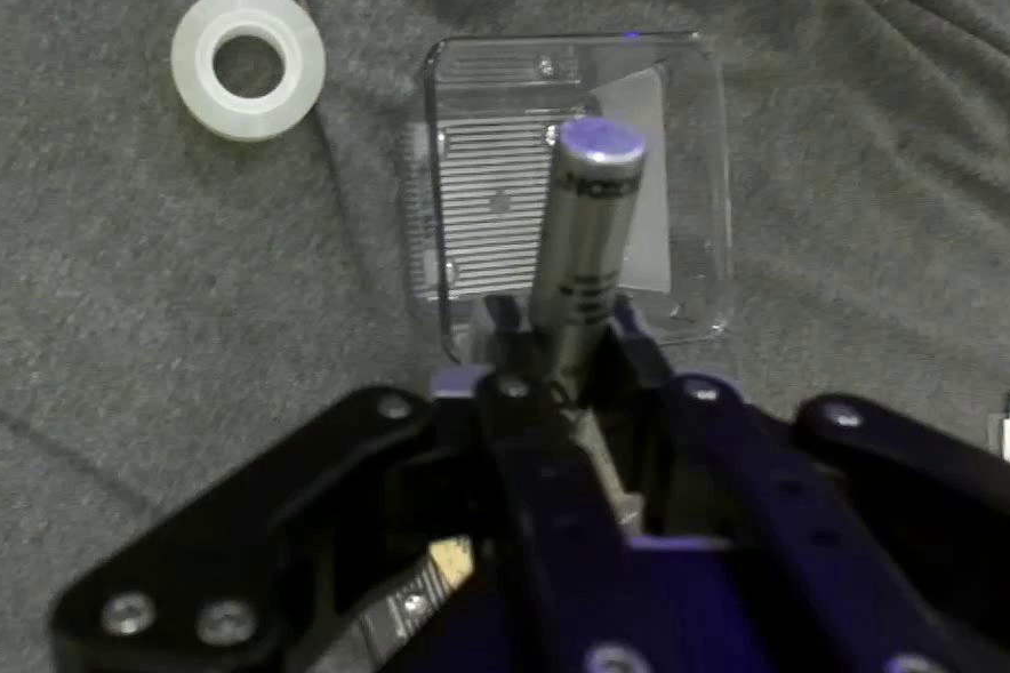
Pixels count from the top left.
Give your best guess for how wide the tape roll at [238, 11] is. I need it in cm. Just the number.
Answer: 5.3
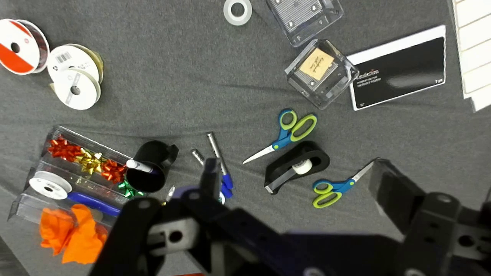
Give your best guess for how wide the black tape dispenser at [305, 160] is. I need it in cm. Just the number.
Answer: 6.7
